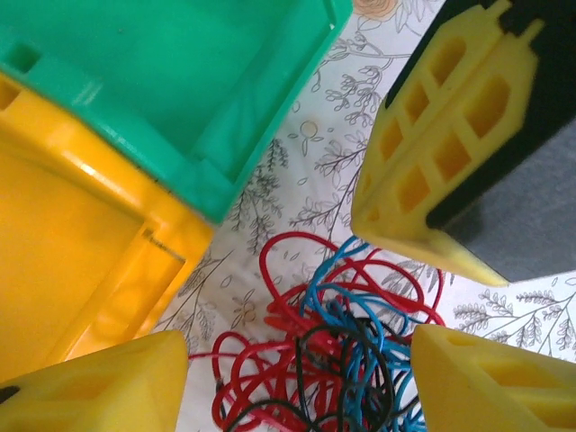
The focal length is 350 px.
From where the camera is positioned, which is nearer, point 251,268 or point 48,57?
point 48,57

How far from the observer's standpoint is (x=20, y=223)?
14.5 cm

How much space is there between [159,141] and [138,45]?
0.097 meters

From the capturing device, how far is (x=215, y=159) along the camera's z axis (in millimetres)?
124

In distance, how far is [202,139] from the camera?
121mm

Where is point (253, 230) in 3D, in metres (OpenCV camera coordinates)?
(-0.018, 0.007, 0.167)

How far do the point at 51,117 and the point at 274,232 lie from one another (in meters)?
0.104

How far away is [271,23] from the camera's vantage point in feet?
0.609

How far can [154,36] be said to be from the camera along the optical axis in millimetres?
171

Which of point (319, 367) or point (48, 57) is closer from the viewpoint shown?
point (48, 57)

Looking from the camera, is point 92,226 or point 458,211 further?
point 92,226

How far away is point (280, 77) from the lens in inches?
5.55

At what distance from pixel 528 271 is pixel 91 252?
156 millimetres

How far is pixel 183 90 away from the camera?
0.170 meters

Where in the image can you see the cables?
(333, 351)

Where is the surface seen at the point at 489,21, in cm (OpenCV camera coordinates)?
(3.9, -3.8, 6.8)

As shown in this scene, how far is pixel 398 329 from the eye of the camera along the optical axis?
171 millimetres

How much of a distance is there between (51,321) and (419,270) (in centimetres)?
16.9
